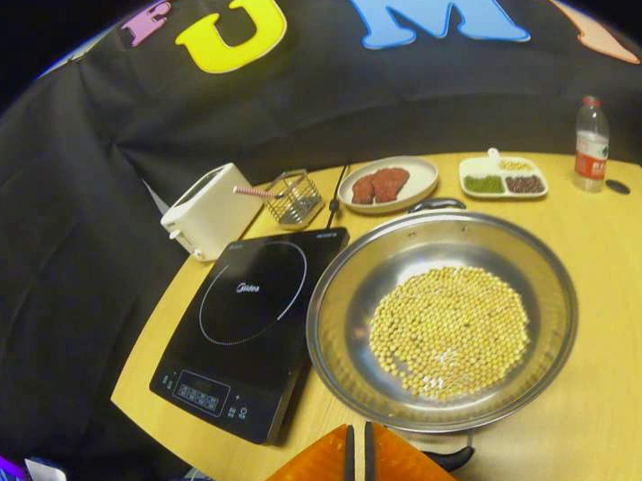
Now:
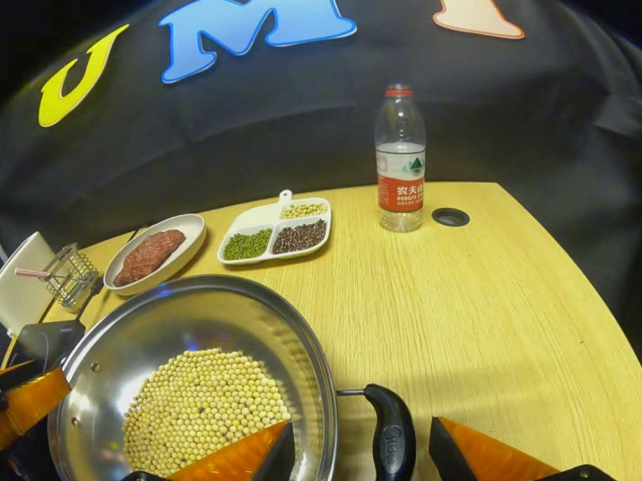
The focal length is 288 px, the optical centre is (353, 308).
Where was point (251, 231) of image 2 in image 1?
[479, 175]
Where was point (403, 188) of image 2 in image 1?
[597, 164]
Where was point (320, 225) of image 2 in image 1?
[535, 178]
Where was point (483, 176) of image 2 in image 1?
[630, 159]
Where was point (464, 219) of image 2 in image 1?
[626, 190]
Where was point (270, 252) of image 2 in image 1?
[508, 191]
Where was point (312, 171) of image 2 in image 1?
[510, 135]
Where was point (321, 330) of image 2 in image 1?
[565, 250]
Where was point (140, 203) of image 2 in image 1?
[344, 144]
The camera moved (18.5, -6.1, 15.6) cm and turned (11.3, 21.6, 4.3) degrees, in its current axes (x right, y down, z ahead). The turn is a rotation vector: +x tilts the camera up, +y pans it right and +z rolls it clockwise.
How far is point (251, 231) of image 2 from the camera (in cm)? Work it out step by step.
In image 1: (479, 175)
Lens distortion: too large to triangulate
Estimated depth ~ 40.2 cm
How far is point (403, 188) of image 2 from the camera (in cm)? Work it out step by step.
In image 1: (597, 164)
Lens distortion: too large to triangulate
Estimated depth ~ 32.1 cm
